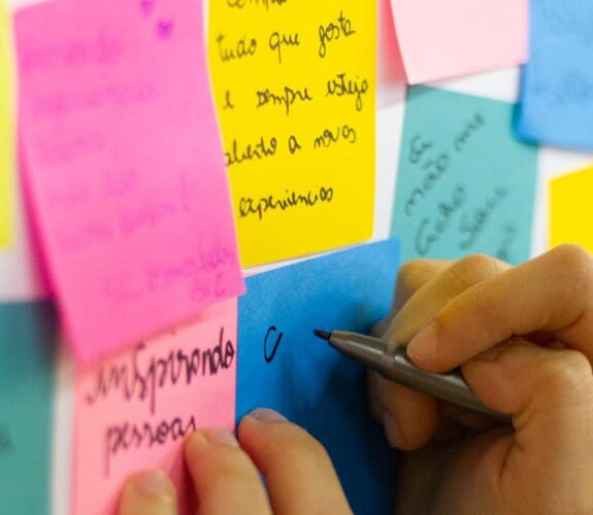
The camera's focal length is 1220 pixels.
**Question:** how far away is the gray marker from the camera in this shot
A: 0.41 m
B: 0.21 m
C: 0.78 m
**Answer:** A

**Question:** Please tell me the depth of the light blue sticky note @ 463,179 as seen from the camera.
A: 0.90 m
B: 0.48 m
**Answer:** B

**Question:** How wide must the gripper open to fit around the light blue sticky note @ 463,179?
A: 0.10 m
B: 0.04 m
C: 0.06 m
D: 0.03 m
**Answer:** C

**Question:** Could you work out the distance between the light blue sticky note @ 463,179 and the gray marker @ 406,369?
A: 0.10 m
B: 0.18 m
**Answer:** A

